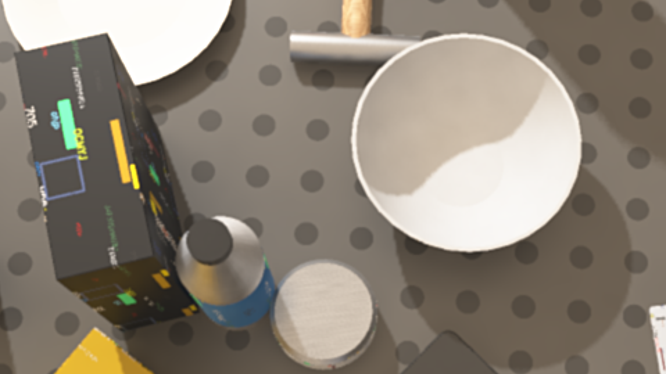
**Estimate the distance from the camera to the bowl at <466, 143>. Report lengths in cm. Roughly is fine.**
96 cm

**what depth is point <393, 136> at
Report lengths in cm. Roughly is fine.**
96 cm

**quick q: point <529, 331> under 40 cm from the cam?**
no

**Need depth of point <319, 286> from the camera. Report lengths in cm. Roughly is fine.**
90 cm

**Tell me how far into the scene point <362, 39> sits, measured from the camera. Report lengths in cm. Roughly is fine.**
97 cm

